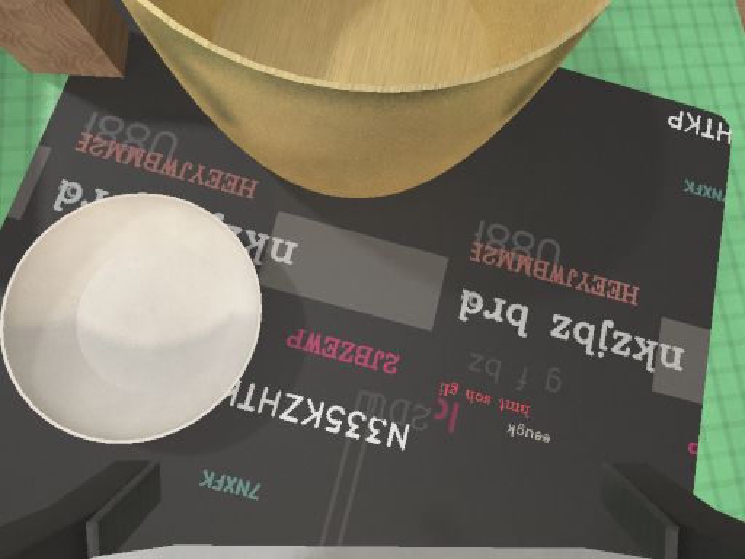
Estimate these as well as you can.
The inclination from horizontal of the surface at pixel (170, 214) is 52°.
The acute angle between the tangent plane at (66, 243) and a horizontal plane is 55°.
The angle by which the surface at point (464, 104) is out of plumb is 0°.
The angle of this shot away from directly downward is 11°.
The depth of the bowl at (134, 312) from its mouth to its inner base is 1 inch.
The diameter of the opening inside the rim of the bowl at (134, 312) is 5 inches.
